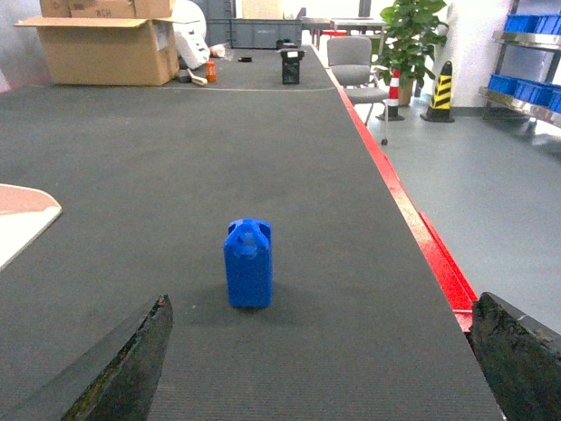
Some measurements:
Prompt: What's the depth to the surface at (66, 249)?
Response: approximately 0.492 meters

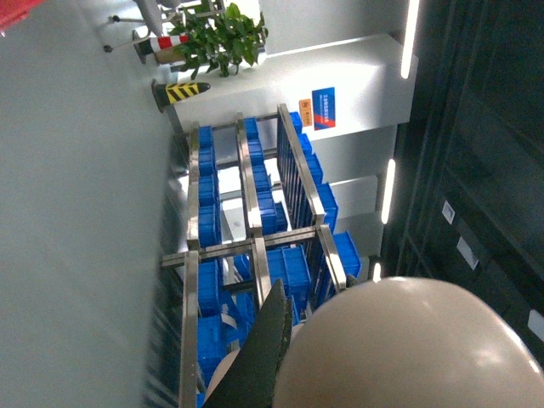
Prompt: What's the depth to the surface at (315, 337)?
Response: approximately 0.081 meters

